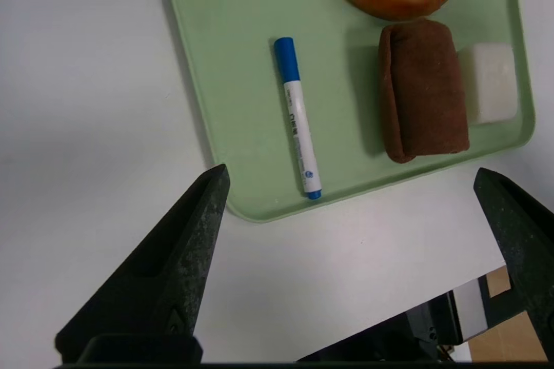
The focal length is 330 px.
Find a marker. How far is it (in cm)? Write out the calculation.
Pixel: (299, 120)
Endpoints: (282, 37), (313, 199)
Size in the image = √((313 − 282)² + (199 − 37)²) = 165 px
True size ≈ 14.5 cm
Depth = focal length × true size / size in the image = 330 × 14.5 / 165 = 29.0 cm
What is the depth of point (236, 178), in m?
0.290
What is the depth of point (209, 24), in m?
0.278
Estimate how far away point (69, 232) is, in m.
0.250
